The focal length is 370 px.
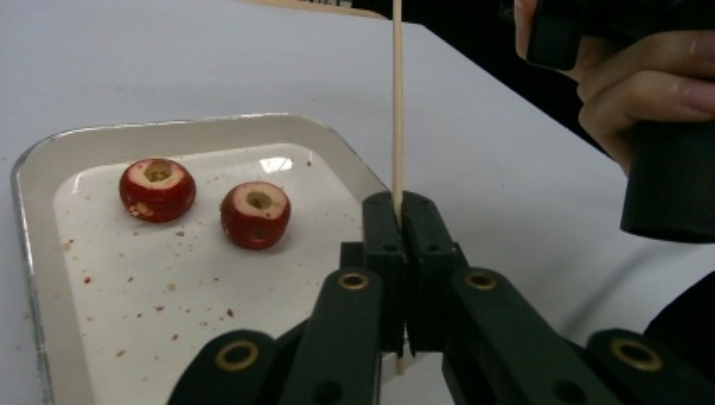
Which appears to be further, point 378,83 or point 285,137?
point 378,83

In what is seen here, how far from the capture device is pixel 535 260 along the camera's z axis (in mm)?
226

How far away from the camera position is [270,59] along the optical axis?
12.44 inches

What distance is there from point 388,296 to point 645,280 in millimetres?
256

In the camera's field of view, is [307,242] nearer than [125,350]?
No

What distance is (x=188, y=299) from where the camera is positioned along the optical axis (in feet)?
0.450

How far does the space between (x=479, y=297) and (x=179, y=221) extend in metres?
0.140

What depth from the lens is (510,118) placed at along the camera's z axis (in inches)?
15.49

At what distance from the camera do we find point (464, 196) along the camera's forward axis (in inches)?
10.02

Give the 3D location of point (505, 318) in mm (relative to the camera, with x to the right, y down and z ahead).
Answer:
(24, 19, 59)

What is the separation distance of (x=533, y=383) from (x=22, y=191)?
0.172m

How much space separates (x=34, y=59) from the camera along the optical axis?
8.52 inches

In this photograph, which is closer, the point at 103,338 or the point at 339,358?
the point at 339,358

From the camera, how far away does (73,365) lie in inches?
4.25

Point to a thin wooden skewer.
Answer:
[397, 93]

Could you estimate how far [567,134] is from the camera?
0.415 m

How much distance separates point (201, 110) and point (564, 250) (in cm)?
25.4

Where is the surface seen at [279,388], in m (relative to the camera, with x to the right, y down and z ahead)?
(-0.012, 0.029, 0.057)
